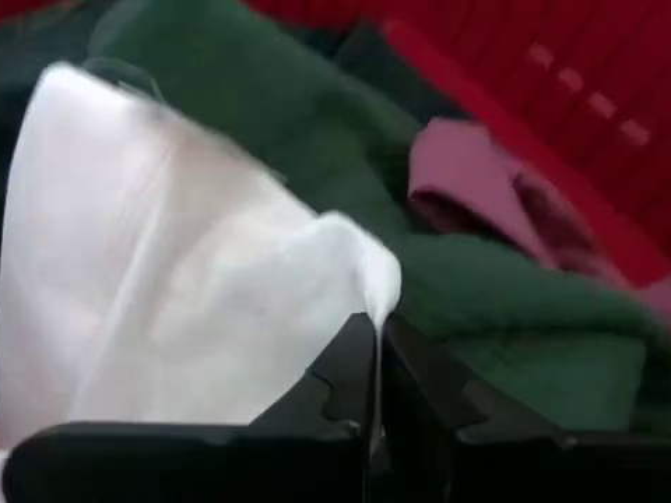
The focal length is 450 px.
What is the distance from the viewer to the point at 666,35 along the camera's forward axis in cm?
30.6

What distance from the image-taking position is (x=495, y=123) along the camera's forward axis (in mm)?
407

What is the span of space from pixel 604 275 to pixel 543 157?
6.48 inches

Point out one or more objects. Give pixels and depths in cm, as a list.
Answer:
- green garment [482, 308]: 13.8 cm

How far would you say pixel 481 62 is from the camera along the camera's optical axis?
416 mm

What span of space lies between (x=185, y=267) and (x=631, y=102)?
352 mm

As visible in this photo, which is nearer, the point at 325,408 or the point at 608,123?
the point at 325,408

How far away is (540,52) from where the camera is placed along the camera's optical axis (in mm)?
374

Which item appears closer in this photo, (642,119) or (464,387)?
(464,387)

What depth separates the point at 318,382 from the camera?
0.070 m

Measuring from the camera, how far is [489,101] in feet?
1.379

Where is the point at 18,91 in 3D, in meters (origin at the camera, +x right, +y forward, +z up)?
(-0.123, 0.170, 0.062)

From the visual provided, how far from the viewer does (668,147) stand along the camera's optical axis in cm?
33.4

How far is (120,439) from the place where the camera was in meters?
0.034

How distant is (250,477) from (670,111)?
39.3cm

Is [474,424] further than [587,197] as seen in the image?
No

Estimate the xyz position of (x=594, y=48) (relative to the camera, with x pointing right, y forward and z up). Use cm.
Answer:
(19.3, 34.2, 15.1)

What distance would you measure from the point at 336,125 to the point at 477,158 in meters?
0.067
